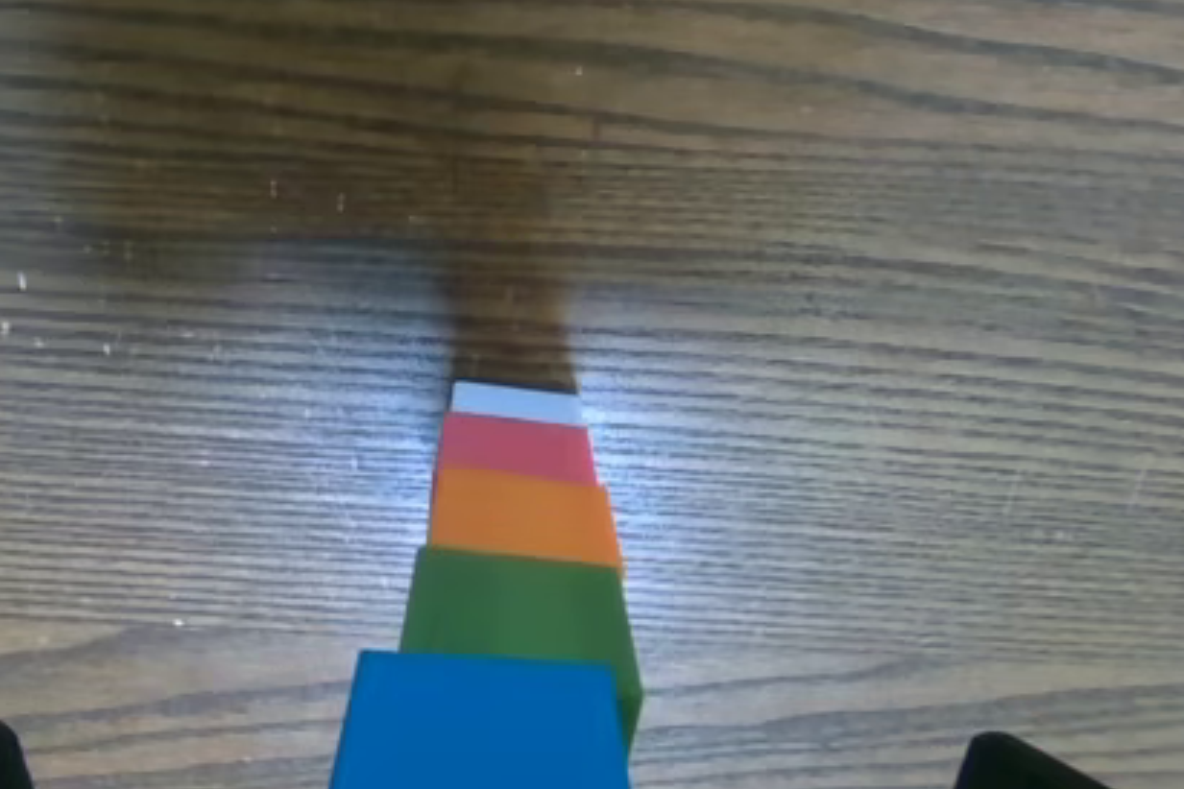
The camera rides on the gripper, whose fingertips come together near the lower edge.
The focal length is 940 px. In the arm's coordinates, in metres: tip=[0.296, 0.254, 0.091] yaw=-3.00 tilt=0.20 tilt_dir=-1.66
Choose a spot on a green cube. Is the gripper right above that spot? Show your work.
Green cube: pixel (494, 606)
Spot straight below the gripper: (495, 769)
Gap right in the image ≈ -0.001 m
Gap up in the image ≈ 0.003 m
Image right, in the arm's axes = (cos(yaw), sin(yaw)) = (cos(-3.00), sin(-3.00)) = (-0.990, -0.141)
Image up, in the arm's axes = (-sin(yaw), cos(yaw)) = (0.141, -0.990)
Move = gap right * image right + gap up * image up = -0.001 * (-0.990, -0.141) + 0.003 * (0.141, -0.990) = (0.001, -0.003) m
Goal = tip + move = (0.296, 0.254) + (0.001, -0.003) = (0.297, 0.251) m
Length of the move = sqrt(0.001^2 + (-0.003)^2) = 0.003 m
Lined up (within 0.02 m)? 0.003 < 0.02, so yes
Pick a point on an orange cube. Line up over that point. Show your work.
Orange cube: pixel (505, 514)
Spot straight below the gripper: (495, 769)
Gap right in the image ≈ 0.001 m
Gap up in the image ≈ 0.006 m
Image right, in the arm's axes = (cos(yaw), sin(yaw)) = (cos(-3.00), sin(-3.00)) = (-0.990, -0.141)
Image up, in the arm's axes = (-sin(yaw), cos(yaw)) = (0.141, -0.990)
Move = gap right * image right + gap up * image up = 0.001 * (-0.990, -0.141) + 0.006 * (0.141, -0.990) = (0.000, -0.006) m
Goal = tip + move = (0.296, 0.254) + (0.000, -0.006) = (0.296, 0.248) m
Length of the move = sqrt(0.000^2 + (-0.006)^2) = 0.006 m
Lined up to begin with (within 0.02 m)? 0.006 < 0.02, so yes
